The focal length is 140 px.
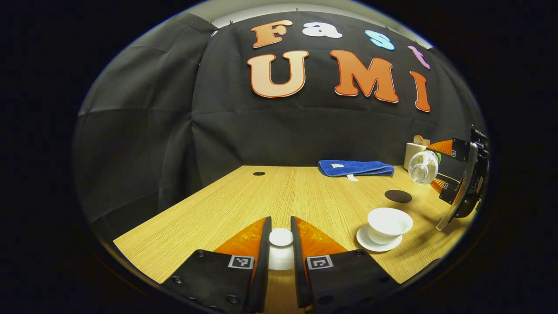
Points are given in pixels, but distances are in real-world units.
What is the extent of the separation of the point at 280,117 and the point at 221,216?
0.547 metres

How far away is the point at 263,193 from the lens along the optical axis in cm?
42.1

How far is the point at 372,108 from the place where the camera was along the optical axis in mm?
522

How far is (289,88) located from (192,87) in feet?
1.712

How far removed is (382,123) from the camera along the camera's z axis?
0.529 meters

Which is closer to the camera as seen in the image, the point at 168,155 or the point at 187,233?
the point at 187,233

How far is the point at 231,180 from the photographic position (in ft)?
1.779

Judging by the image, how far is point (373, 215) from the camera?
6.93 inches

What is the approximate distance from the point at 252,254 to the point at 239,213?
0.803 ft

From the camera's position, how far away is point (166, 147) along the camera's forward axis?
0.475 meters

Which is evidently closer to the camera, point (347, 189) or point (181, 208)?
point (181, 208)

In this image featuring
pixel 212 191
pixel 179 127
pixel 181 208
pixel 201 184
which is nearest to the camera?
pixel 181 208

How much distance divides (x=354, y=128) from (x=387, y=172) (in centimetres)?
28.4

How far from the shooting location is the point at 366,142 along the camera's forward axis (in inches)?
23.37

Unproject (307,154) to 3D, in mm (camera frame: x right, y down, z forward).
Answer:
(143, -27, 698)

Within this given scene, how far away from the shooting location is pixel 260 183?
51.5 centimetres

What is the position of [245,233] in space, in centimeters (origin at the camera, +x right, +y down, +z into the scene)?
(-3.1, 7.5, 10.4)
